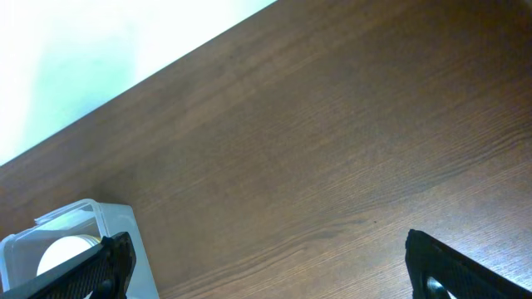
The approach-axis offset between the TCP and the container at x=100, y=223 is 9.4 in.
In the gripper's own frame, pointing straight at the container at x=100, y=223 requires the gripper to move down.
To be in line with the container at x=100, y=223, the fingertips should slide 9.5 in left.
